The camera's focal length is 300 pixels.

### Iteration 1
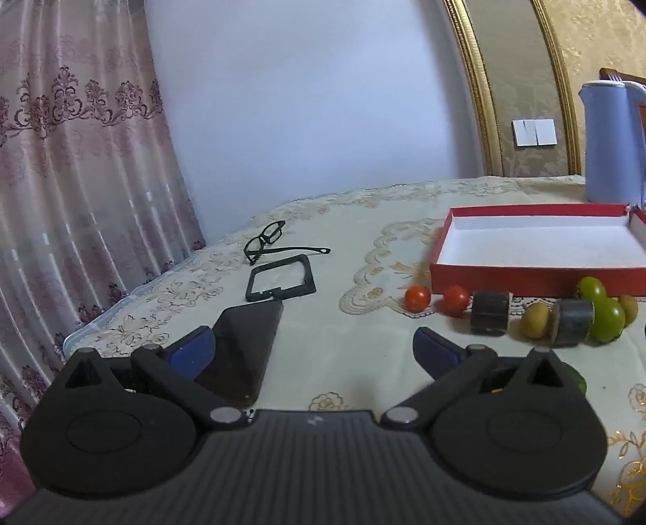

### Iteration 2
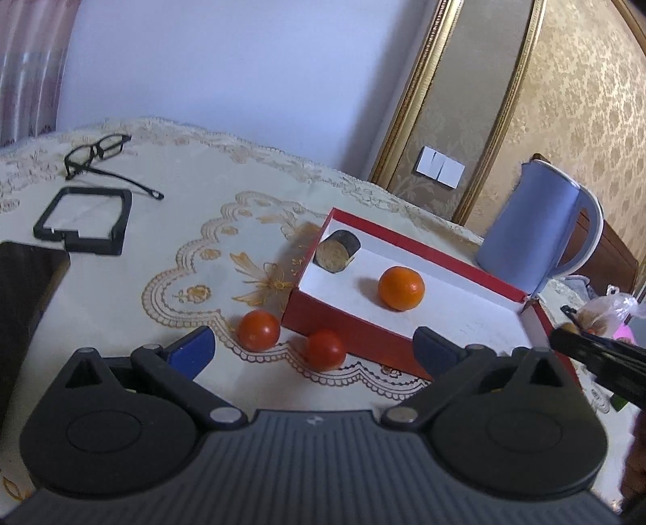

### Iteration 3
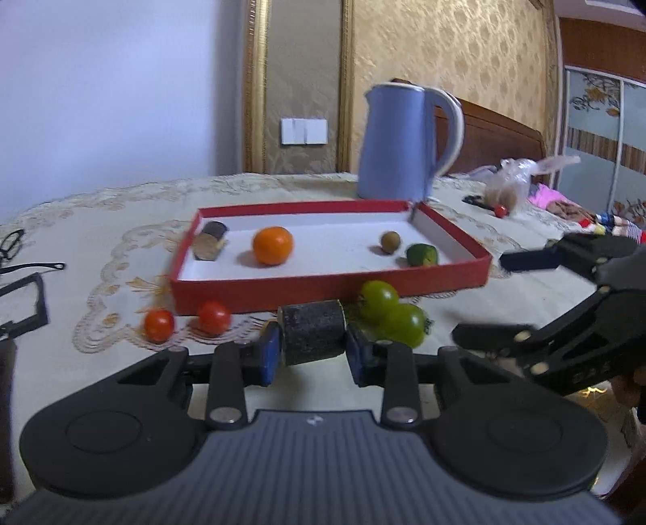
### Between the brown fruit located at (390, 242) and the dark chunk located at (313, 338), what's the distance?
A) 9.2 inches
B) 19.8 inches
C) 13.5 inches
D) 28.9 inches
A

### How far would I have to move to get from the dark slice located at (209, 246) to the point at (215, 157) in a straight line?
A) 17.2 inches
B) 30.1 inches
B

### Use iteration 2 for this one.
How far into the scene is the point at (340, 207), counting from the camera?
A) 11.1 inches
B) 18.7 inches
B

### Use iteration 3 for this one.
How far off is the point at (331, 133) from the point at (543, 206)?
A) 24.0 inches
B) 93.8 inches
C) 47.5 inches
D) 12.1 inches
C

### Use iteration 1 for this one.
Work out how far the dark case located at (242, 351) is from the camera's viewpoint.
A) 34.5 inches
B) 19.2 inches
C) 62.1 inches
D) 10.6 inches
D

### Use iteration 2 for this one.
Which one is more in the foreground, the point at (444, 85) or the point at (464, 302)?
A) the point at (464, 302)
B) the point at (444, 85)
A

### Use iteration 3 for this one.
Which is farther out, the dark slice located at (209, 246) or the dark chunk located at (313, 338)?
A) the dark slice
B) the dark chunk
A

